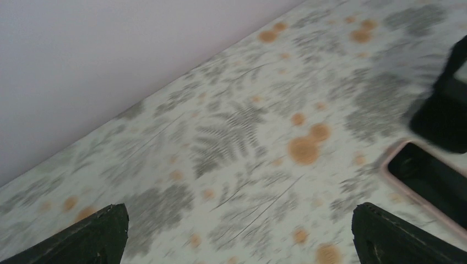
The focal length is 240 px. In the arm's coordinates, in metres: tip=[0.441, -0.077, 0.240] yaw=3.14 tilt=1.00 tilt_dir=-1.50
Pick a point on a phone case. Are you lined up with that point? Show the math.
Phone case: at (393, 182)
Where the gripper would land if it went straight down: (261, 259)
Offset right in the picture ≈ 0.180 m
Offset up in the picture ≈ 0.087 m
Picture right, in the arm's axes = (cos(yaw), sin(yaw)) = (cos(3.14), sin(3.14)) = (-1.000, 0.002)
Picture up, in the arm's axes = (-sin(yaw), cos(yaw)) = (-0.002, -1.000)
Move = offset right · picture right + offset up · picture up = 0.180 · (-1.000, 0.002) + 0.087 · (-0.002, -1.000) = (-0.180, -0.087) m
Target = tip + move = (0.441, -0.077) + (-0.180, -0.087) = (0.261, -0.164) m
Distance to move = √((-0.180)² + (-0.087)²) = 0.200 m
Lined up (within 0.02 m)? 0.200 ≥ 0.02, so no
